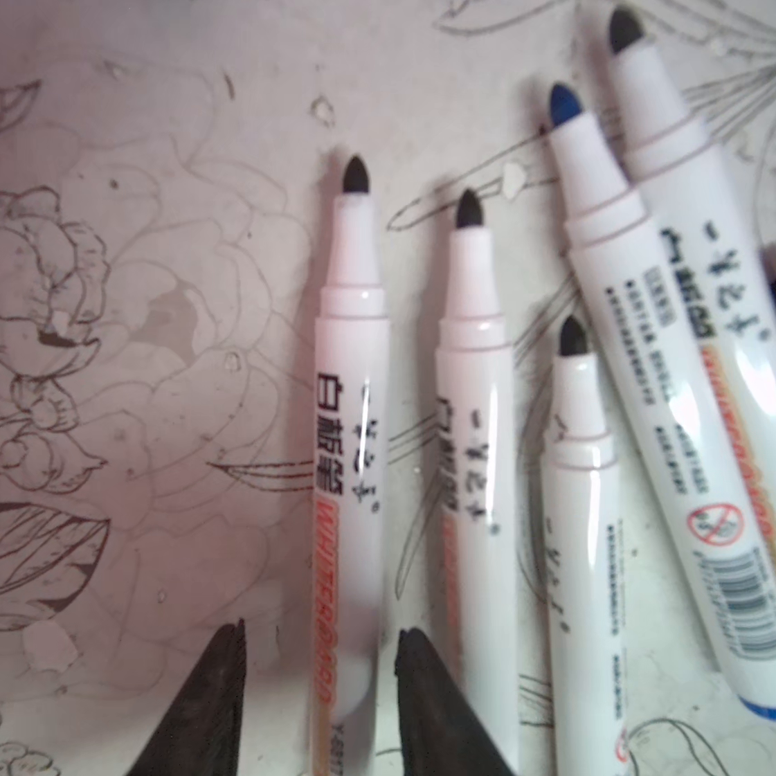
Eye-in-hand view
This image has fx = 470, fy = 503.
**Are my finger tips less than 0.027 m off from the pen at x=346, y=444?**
no

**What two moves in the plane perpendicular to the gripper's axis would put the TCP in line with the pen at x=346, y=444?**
0.004 m to the right and 0.042 m up

